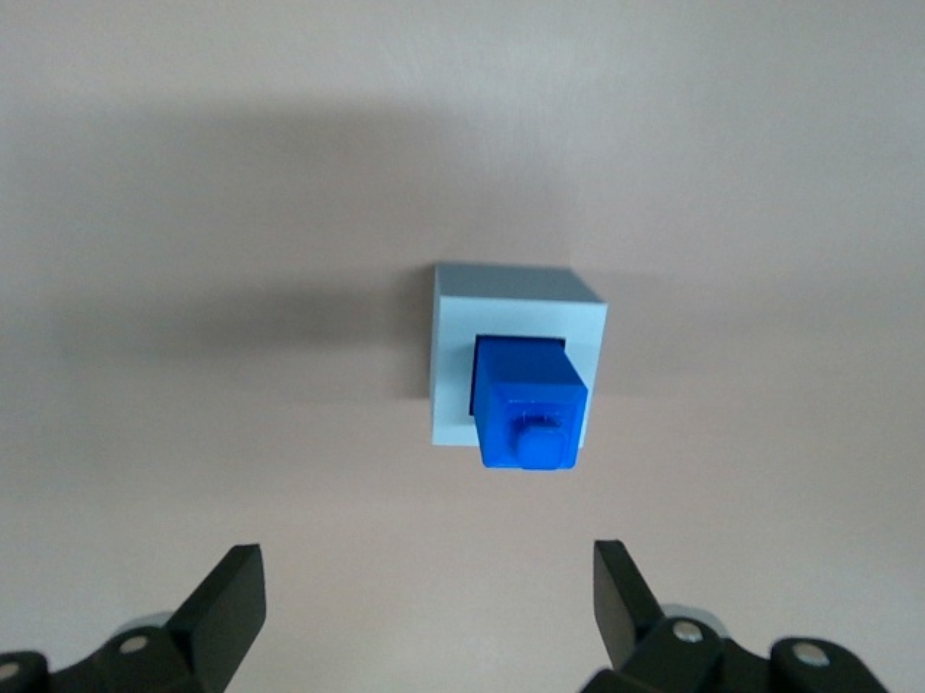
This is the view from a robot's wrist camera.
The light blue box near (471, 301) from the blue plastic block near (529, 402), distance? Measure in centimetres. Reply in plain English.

Around 7 cm.

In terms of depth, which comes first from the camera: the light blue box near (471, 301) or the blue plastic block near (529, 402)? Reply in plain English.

The nearer one is the blue plastic block.

